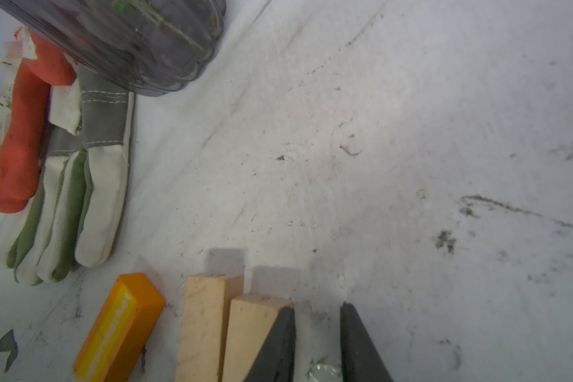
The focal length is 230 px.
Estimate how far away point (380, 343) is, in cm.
9.3
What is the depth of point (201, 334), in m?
0.106
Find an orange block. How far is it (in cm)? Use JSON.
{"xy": [133, 305], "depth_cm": 12.4}
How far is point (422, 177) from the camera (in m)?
0.098
